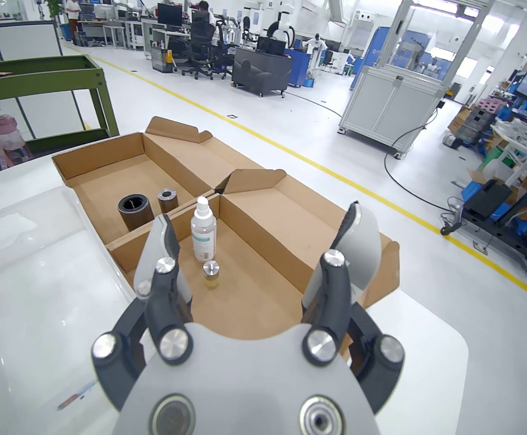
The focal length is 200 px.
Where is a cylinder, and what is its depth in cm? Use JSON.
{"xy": [134, 207], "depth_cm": 36.9}
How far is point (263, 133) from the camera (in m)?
2.316
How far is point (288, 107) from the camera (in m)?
3.328
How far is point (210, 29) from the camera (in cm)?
373.2
